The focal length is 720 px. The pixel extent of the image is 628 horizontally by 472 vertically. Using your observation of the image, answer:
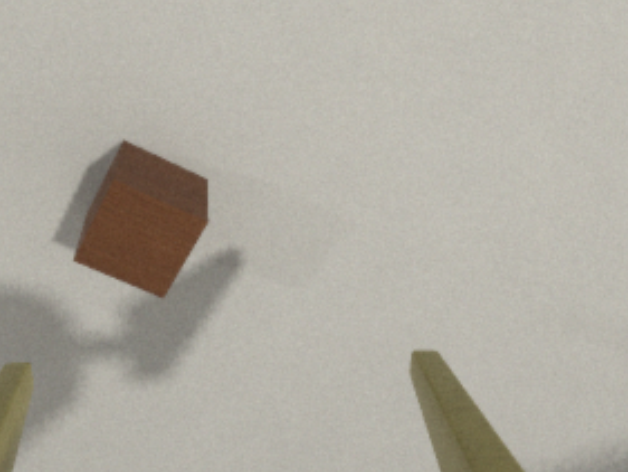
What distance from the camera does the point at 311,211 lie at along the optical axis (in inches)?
11.19

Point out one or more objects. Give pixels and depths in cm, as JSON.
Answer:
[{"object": "block", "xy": [144, 220], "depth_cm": 23.7}]

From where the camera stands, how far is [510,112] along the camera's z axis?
0.906ft

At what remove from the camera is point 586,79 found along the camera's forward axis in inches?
10.79

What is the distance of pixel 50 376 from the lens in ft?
1.00

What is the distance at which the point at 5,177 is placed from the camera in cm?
25.8

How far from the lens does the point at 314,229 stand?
0.29m

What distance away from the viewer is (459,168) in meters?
0.28
